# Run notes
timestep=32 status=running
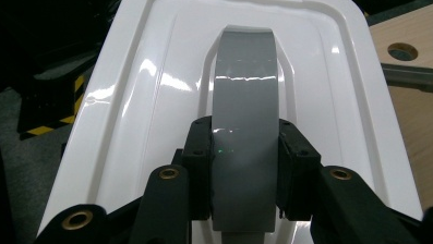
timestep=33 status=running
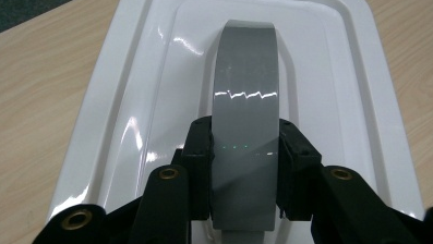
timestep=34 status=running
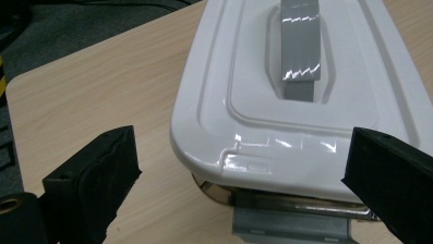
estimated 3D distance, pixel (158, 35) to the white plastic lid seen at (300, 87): 12.0 in
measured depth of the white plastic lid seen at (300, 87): 7.2 in
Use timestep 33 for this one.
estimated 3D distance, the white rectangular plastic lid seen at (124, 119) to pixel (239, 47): 2.4 in
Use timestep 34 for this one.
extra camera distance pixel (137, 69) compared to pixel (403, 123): 7.9 in
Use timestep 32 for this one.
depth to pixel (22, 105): 53.2 in
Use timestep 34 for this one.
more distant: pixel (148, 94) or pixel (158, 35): Pixel (158, 35)
